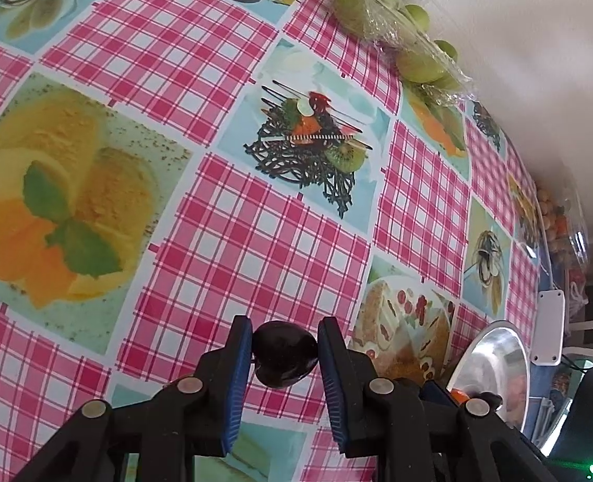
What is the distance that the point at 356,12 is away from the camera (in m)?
0.226

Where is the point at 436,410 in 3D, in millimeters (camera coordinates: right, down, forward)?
(38, 45, 72)

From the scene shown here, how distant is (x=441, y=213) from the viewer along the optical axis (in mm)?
274

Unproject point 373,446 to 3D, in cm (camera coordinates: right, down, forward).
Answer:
(1.9, 4.9, 6.4)

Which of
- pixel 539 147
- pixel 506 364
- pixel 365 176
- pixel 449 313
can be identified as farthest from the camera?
pixel 539 147

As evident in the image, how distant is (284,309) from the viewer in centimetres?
17.7

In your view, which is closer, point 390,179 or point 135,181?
point 135,181

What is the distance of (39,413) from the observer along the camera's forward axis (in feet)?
0.320

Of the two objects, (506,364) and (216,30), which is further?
(506,364)

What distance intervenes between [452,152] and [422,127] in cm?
5.2

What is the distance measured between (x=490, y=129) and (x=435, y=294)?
0.310m

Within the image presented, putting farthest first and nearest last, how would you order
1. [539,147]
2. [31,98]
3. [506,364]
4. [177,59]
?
[539,147]
[506,364]
[177,59]
[31,98]

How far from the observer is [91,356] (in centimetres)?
11.9

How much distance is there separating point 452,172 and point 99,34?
0.327 meters

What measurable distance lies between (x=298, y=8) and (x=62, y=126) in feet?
0.723

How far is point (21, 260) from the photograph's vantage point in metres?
0.108

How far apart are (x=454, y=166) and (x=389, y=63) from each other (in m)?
0.126

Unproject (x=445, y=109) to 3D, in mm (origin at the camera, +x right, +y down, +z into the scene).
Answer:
(179, -155, 330)

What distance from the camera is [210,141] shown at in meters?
0.170

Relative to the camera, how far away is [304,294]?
0.186 m

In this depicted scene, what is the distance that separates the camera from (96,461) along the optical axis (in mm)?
45

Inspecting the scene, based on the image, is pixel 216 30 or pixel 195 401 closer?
pixel 195 401

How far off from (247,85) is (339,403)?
18.8 centimetres
